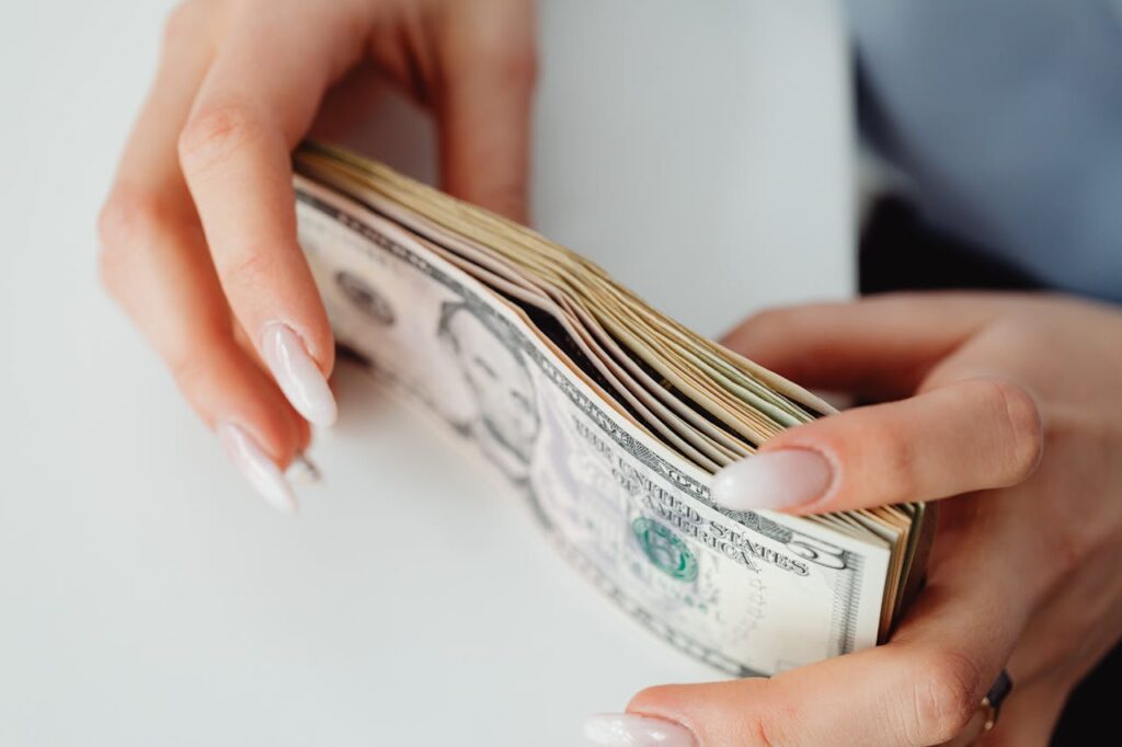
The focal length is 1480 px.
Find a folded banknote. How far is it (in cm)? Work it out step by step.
Pixel: (600, 422)
Opposite edges: (295, 167), (874, 642)
Apparent span = sqrt((874 - 295)^2 + (642 - 167)^2) = 749 px
Actual span ≈ 12.5 cm
Depth = focal length * actual span / apparent span = 1480 * 12.5 / 749 = 24.7 cm
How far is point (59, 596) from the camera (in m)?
0.275
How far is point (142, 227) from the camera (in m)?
0.280
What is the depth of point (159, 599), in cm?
27.4
